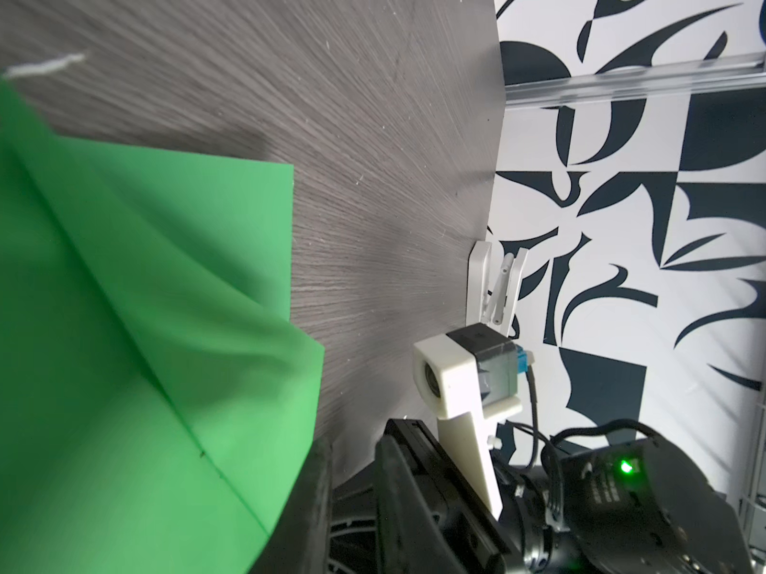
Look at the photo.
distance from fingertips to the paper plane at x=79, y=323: 78mm
